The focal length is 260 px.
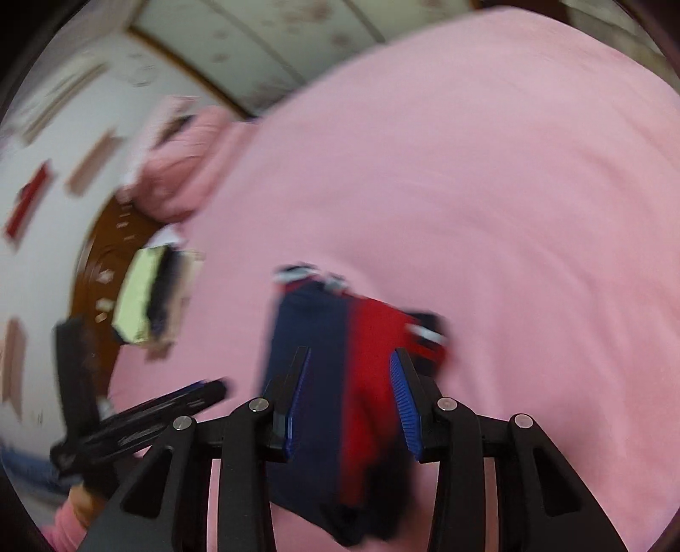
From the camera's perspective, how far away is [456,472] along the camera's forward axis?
0.048 metres

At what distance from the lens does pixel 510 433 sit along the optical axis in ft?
0.195

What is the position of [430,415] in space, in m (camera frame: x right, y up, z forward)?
(0.028, -0.040, 0.073)

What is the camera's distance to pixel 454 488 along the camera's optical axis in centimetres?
4.3

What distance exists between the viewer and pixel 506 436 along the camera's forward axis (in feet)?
0.199

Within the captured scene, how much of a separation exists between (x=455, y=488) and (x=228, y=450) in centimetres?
6.0

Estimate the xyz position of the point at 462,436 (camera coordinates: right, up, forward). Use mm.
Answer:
(34, -41, 60)

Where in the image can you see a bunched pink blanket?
(183, 169)

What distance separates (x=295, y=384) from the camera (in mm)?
89

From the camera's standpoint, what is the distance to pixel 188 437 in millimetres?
60

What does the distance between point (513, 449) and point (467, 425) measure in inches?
0.69

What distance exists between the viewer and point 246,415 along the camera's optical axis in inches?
2.83

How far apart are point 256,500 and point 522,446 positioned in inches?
2.87

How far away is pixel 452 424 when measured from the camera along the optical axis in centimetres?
6.5
